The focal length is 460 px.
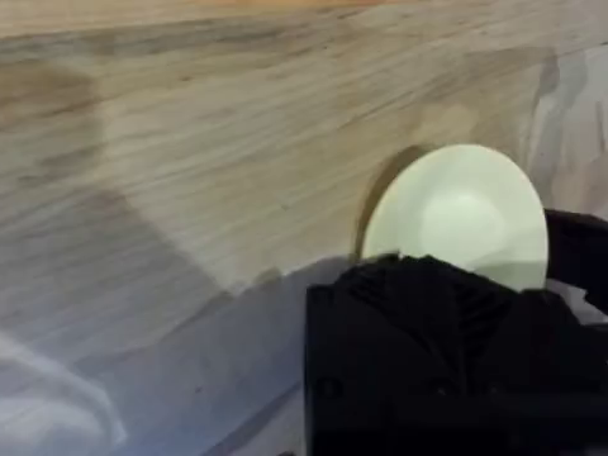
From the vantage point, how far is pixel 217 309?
0.156 metres

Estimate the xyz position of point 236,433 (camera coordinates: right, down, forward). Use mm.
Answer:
(-24, 74, 165)

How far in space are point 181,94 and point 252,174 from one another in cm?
3.6

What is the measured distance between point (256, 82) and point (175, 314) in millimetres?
83

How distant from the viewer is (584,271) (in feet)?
0.933

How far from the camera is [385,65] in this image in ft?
0.678

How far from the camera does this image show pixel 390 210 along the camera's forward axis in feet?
0.670

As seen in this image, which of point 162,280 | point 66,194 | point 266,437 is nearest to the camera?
point 66,194

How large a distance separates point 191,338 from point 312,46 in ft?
0.381

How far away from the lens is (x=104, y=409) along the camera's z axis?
132 millimetres

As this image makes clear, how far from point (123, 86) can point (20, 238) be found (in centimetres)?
5.0

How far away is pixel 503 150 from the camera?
0.941 ft

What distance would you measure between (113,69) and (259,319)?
95 mm

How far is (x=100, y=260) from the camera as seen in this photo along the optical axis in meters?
0.129

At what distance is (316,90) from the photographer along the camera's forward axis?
17.9 centimetres

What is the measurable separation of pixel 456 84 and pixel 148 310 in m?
0.195

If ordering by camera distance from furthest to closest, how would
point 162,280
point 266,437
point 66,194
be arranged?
1. point 266,437
2. point 162,280
3. point 66,194

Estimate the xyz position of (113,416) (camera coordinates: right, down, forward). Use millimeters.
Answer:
(-56, 55, 134)

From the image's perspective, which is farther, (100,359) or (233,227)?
(233,227)

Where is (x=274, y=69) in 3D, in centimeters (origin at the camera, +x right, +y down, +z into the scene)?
(-1.1, -5.7, 16.5)

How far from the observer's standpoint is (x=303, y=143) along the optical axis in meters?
0.177

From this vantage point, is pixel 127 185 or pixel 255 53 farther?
pixel 255 53
